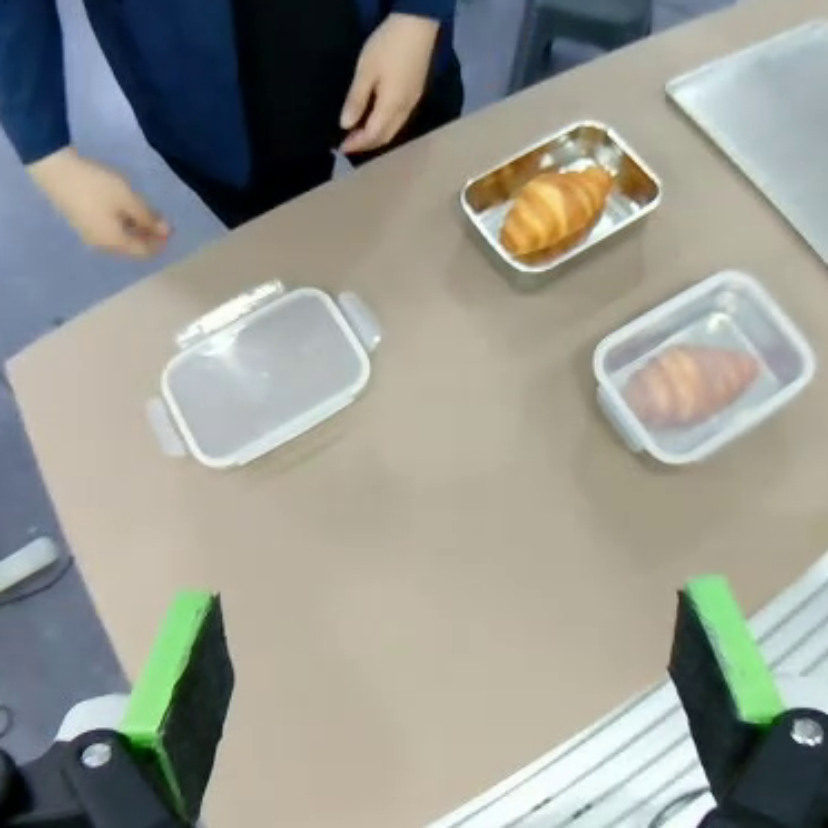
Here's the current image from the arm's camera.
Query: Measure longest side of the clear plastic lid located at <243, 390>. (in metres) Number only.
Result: 0.213
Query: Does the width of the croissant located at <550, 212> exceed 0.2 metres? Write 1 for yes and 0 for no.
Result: 0
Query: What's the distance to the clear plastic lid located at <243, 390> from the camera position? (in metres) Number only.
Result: 0.747
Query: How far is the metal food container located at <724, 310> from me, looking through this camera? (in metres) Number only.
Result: 0.758
